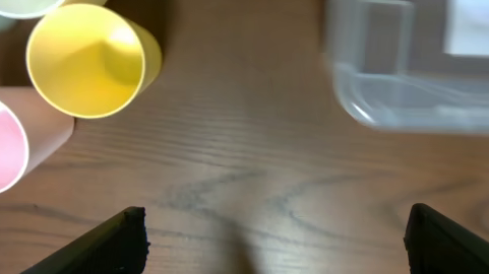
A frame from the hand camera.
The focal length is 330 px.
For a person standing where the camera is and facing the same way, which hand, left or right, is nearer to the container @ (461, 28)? right
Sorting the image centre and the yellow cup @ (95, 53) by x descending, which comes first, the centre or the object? the centre
